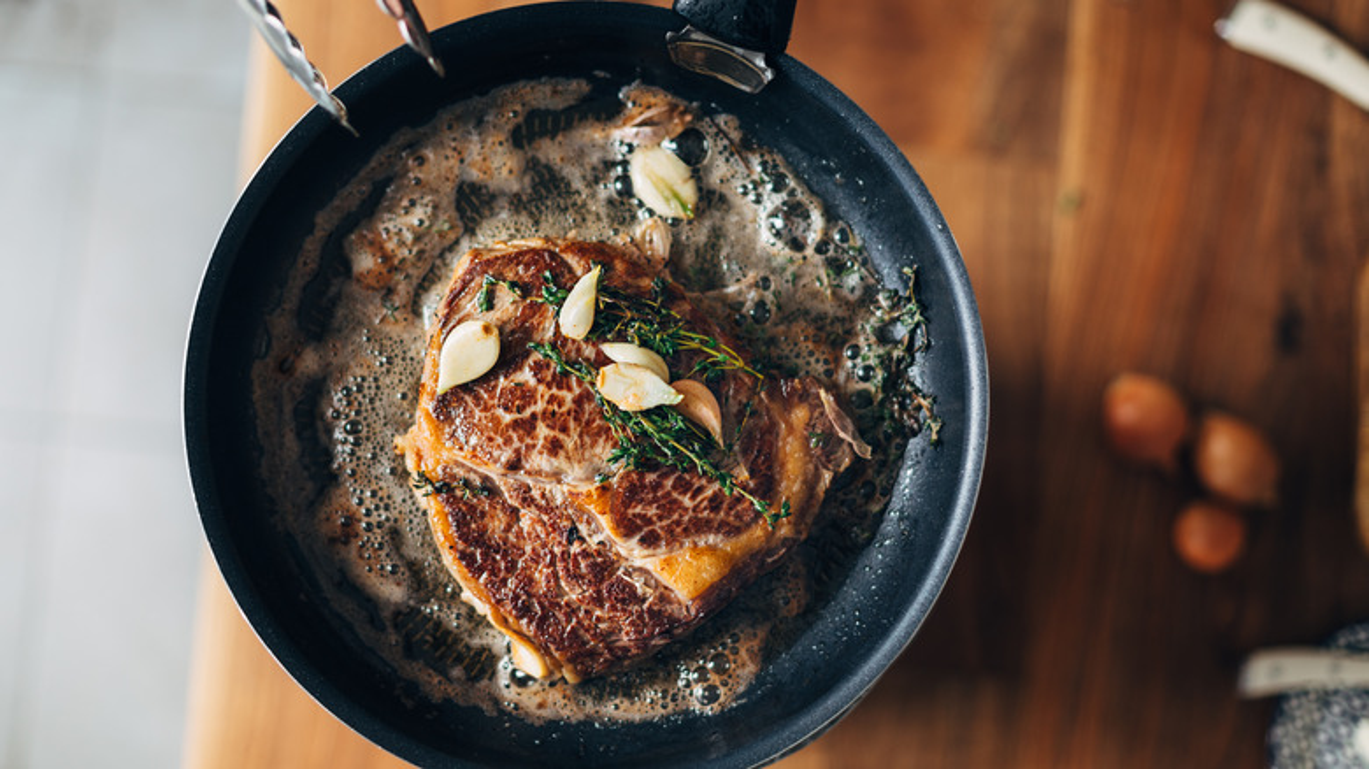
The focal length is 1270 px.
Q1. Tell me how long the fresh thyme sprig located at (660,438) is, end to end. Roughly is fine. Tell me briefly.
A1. 0.10 meters end to end.

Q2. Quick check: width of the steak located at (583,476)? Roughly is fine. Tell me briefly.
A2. 0.14 meters, roughly.

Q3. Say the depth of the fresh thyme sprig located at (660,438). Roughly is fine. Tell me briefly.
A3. Roughly 0.42 meters.

